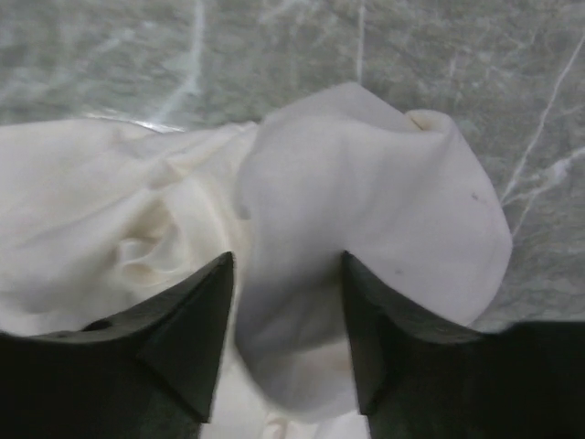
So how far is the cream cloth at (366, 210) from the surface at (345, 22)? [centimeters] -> 15.6 cm.
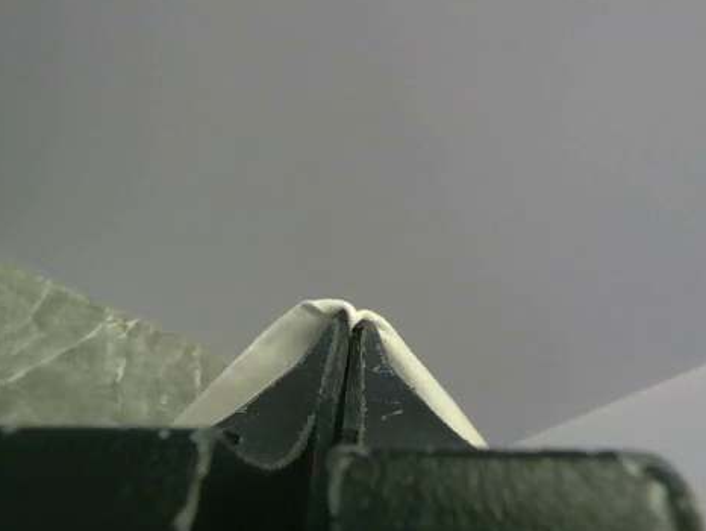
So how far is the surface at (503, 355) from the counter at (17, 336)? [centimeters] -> 60.1 cm.
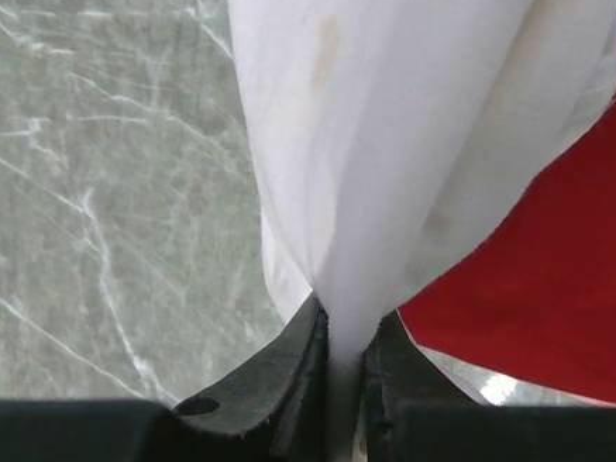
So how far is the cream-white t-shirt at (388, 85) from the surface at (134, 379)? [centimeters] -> 43.3 cm.
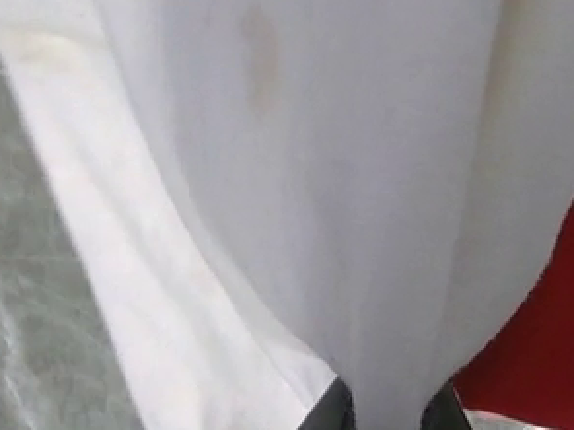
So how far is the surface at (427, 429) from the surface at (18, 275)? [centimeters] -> 26.6 cm.
